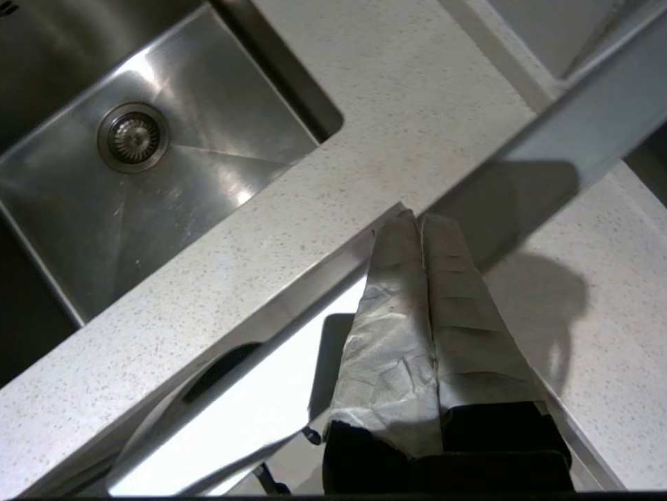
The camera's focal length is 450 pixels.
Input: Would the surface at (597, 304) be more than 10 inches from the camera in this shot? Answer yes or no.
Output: yes
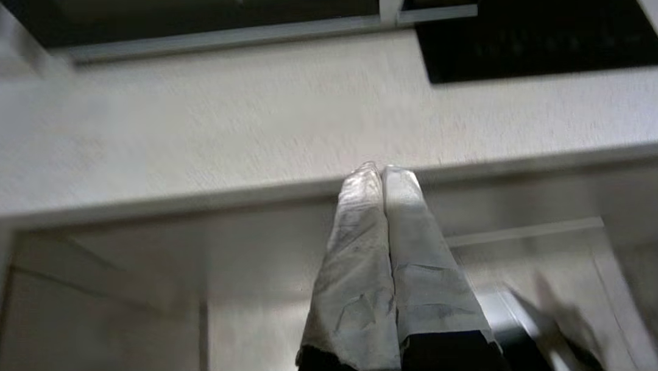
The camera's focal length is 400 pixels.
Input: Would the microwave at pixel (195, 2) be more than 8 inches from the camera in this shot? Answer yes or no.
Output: yes
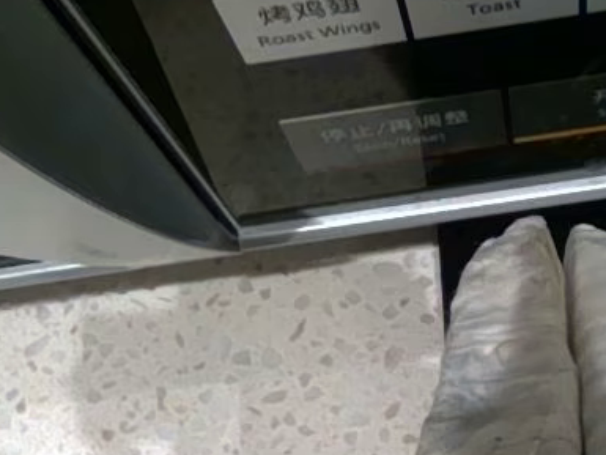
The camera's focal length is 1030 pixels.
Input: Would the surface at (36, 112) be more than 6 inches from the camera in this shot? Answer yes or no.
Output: no
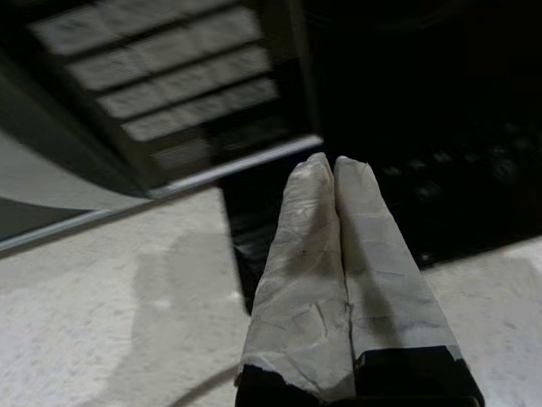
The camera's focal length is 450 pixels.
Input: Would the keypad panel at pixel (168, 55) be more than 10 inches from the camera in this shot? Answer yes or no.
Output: no
